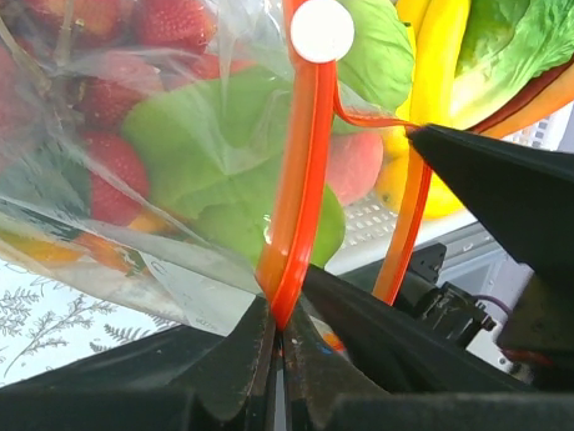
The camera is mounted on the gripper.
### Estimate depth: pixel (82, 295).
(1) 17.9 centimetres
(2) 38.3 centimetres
2

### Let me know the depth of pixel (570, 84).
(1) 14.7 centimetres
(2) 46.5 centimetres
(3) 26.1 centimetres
2

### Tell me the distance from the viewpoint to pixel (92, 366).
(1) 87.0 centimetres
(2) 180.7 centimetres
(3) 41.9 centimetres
3

